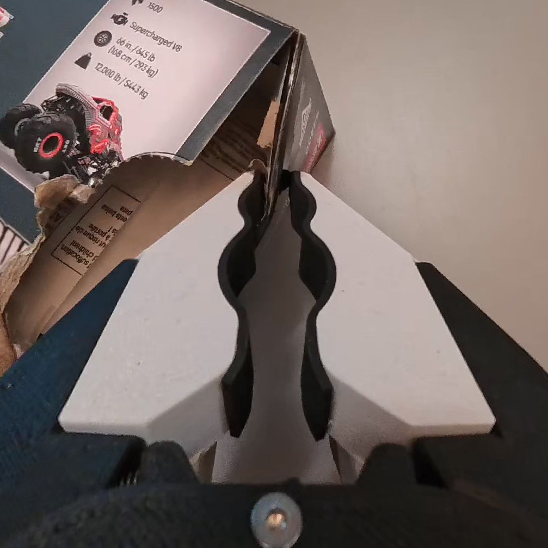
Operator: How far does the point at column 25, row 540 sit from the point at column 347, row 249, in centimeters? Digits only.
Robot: 7.2
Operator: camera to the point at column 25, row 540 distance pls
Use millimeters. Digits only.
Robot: 53
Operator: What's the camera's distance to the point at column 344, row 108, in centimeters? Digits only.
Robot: 20.6
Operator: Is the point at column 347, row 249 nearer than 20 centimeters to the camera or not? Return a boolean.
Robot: True
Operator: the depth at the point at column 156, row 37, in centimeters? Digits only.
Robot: 12.9
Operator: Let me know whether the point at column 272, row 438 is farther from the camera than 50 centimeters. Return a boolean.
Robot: False
